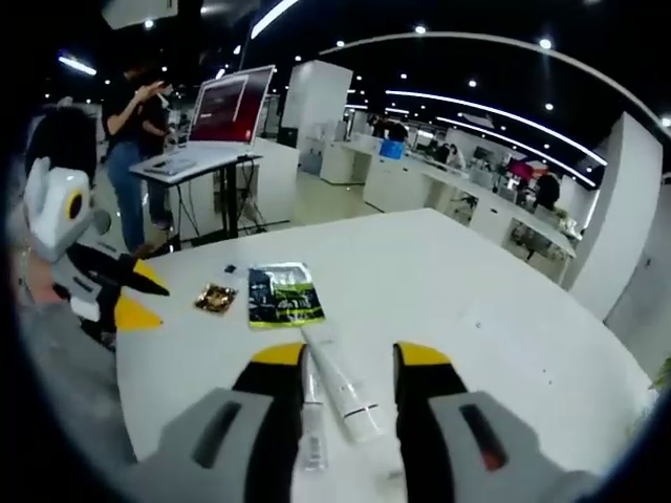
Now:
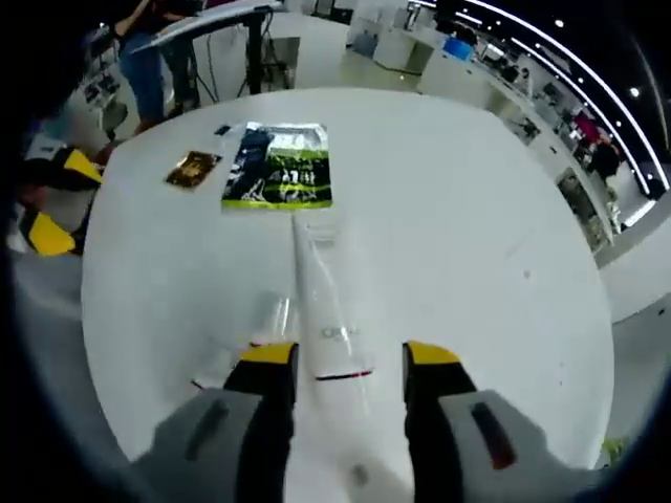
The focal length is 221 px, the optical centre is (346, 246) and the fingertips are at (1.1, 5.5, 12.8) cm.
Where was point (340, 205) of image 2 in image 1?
[331, 319]
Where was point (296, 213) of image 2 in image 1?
[302, 327]
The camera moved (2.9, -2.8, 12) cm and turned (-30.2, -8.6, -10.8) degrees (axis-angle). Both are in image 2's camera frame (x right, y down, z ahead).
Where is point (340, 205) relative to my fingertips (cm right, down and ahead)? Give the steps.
Match in image 1: (331, 319)
Lens distortion: too large to triangulate
Depth ≈ 23.0 cm
Right of the camera = (x - centre x) × depth / focal length = (340 - 346) × 23.0 / 221 = -0.6 cm
Down from the camera = (y - centre y) × depth / focal length = (205 - 246) × 23.0 / 221 = -4.3 cm
Offset = (right, down, depth) - fingertips = (-0.6, -4.3, 23.0) - (1.1, 5.5, 12.8) = (-1.7, -9.8, 10.2) cm
Would the fingertips close on that exact spot? no
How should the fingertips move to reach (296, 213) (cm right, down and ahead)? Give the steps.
Match in image 1: (302, 327)
Lens distortion: too large to triangulate
Depth ≈ 21.5 cm
Right of the camera ≈ -5.1 cm
Down from the camera ≈ -3.3 cm
Offset = (right, down, depth) - fingertips = (-5.1, -3.3, 21.5) - (1.1, 5.5, 12.8) = (-6.2, -8.8, 8.7) cm
Would the fingertips close on that exact spot? no
